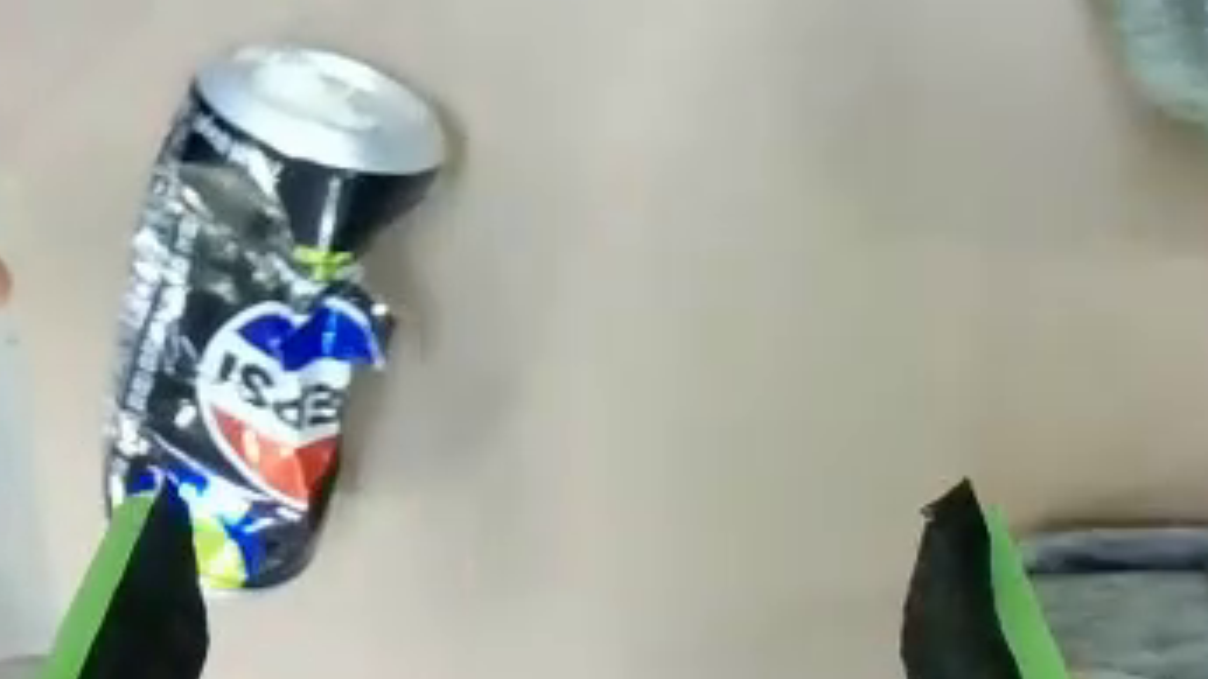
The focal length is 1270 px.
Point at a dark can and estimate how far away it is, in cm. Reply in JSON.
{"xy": [292, 152], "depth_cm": 23.2}
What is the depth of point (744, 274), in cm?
25.7
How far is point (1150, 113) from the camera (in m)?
0.221
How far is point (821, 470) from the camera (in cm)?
26.0
